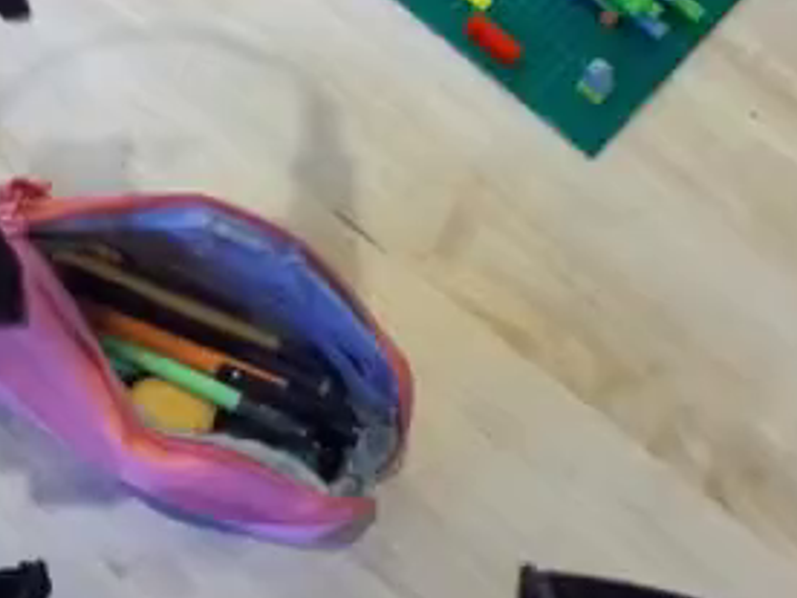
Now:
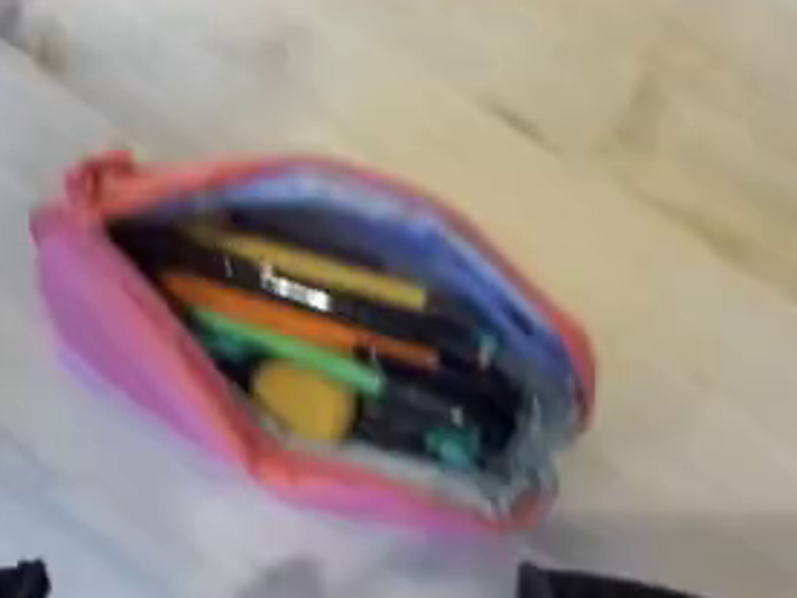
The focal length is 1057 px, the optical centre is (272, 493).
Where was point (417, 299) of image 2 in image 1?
[272, 338]
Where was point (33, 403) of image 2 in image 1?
out of view
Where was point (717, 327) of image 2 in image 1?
[505, 400]
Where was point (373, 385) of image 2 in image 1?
[231, 400]
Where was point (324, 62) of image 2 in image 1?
[208, 163]
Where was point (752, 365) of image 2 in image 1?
[531, 431]
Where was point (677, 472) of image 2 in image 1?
[472, 510]
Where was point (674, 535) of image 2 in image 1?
[468, 562]
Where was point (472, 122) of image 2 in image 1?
[322, 223]
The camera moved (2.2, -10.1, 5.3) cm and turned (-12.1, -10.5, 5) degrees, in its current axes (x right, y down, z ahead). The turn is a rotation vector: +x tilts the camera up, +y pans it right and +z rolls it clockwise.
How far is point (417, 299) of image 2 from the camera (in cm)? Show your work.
In image 1: (272, 338)
Lens distortion: small
Corrected for the turn = (272, 338) rotated by (12.1, 10.5, -5) degrees = (449, 86)
Disparity in y = 86 - 299 = -213 px
Pixels from centre = 86 - 493 = -407 px
Depth = (focal length · move down - pixels from centre · move ahead) / disparity = (1057 · (-10.1) - (-407) · 5.3) / (-213) = (-10675.7 - (-2157.1)) / (-213) = -8518.6 / (-213) = 40.0 cm
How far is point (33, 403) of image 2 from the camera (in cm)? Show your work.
In image 1: out of view, so can't triangulate
Estimated depth ≈ 46.1 cm
